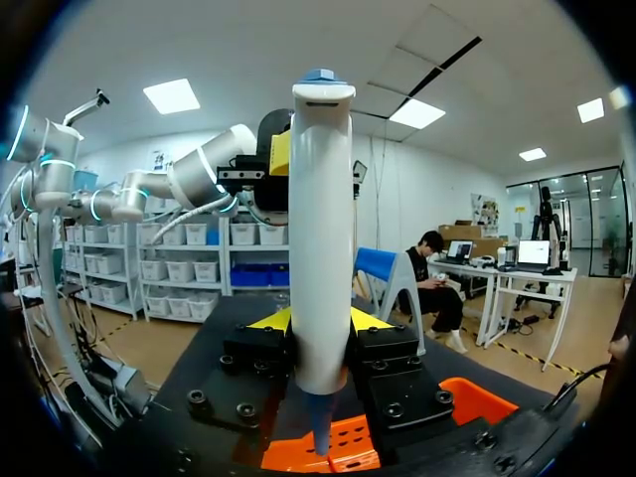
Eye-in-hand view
deeper of the spot at [417, 84] and the spot at [220, 292]: spot at [220, 292]
deeper of the spot at [413, 97] and the spot at [422, 163]: spot at [422, 163]
deeper of the spot at [206, 286] and the spot at [367, 239]: spot at [367, 239]
depth to the spot at [196, 328] (centimetres): 190
